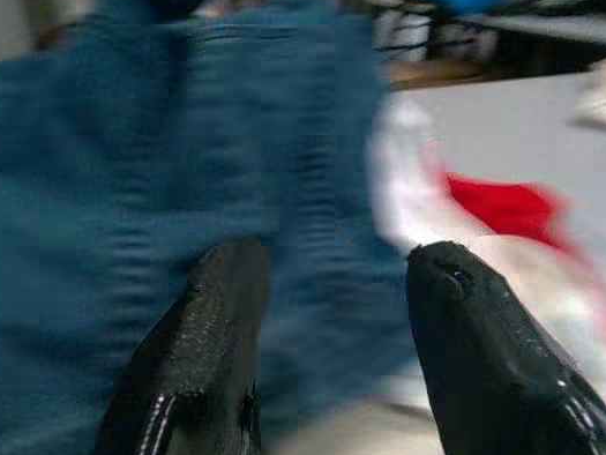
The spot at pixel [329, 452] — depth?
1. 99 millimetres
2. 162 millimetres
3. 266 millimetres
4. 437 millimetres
2
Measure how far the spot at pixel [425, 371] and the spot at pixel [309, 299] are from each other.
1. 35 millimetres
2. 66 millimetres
2
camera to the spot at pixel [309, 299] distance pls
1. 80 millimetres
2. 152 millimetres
2
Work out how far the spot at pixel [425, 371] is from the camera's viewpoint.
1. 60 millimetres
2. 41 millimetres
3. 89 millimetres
3
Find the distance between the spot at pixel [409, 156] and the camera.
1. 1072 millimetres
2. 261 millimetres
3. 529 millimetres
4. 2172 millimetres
2
